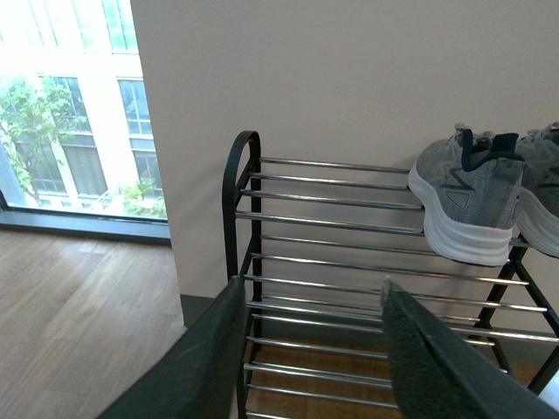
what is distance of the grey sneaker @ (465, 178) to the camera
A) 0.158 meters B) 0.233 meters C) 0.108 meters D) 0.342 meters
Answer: D
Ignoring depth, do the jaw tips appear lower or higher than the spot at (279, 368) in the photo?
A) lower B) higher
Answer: B
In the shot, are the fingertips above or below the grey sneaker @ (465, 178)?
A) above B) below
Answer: B
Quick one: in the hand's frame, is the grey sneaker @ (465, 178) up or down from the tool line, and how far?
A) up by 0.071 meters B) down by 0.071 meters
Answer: B
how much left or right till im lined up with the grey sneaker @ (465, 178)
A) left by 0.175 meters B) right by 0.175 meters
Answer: B
